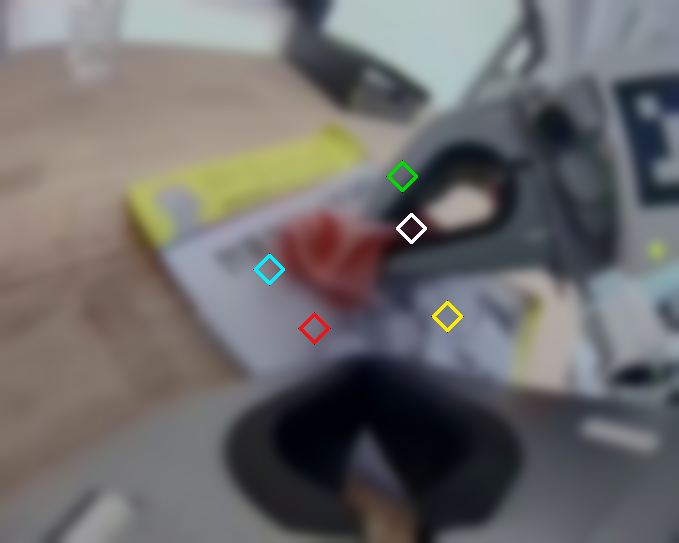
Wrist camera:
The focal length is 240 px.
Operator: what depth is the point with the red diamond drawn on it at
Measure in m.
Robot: 0.118
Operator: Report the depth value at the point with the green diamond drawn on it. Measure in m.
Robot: 0.124
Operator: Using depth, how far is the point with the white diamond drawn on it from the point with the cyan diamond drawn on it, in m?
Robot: 0.083
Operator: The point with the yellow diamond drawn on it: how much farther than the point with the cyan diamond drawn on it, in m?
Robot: 0.034
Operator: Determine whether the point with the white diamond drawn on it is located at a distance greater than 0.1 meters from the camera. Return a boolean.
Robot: true
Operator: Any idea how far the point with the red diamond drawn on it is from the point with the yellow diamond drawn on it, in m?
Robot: 0.093
